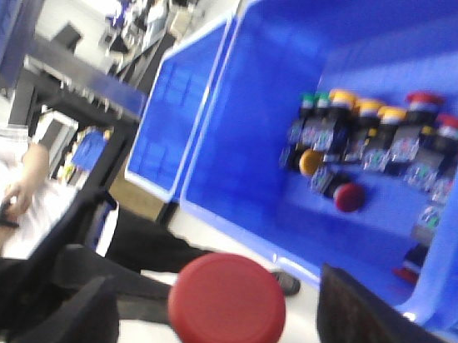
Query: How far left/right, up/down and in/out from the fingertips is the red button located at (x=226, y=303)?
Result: 0.003 m right; 0.010 m down; 0.013 m forward.
